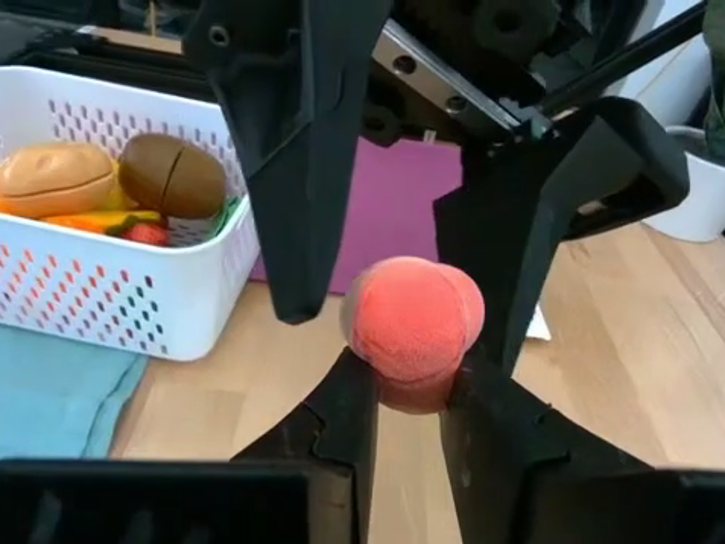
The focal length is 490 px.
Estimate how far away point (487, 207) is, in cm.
15.3
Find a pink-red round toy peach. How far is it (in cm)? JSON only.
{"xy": [414, 298], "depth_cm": 9.2}
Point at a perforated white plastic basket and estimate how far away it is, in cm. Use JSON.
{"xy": [44, 278], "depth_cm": 22.3}
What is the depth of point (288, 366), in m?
0.273
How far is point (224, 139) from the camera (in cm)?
32.0
